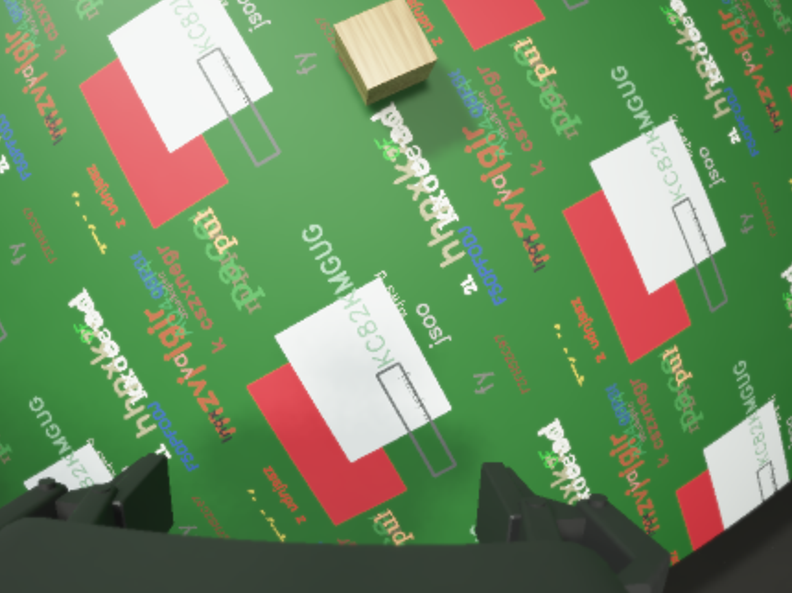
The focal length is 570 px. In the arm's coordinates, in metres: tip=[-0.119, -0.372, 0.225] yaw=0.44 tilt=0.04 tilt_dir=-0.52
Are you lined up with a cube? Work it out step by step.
Cube: at (384, 50)
Going straight down, the gripper lands at: (336, 366)
Error right in the picture ≈ 0.022 m
Error up in the picture ≈ 0.154 m
Picture right, in the arm's axes = (cos(yaw), sin(yaw)) = (cos(0.44), sin(0.44)) = (0.905, 0.426)
Picture up, in the arm's axes = (-sin(yaw), cos(yaw)) = (-0.426, 0.905)
Move = error right · picture right + error up · picture up = 0.022 · (0.905, 0.426) + 0.154 · (-0.426, 0.905) = (-0.046, 0.149) m
Target = tip + move = (-0.119, -0.372) + (-0.046, 0.149) = (-0.165, -0.223) m
Length of the move = √((-0.046)² + 0.149²) = 0.156 m
Lined up (within 0.02 m)? 0.156 ≥ 0.02, so no
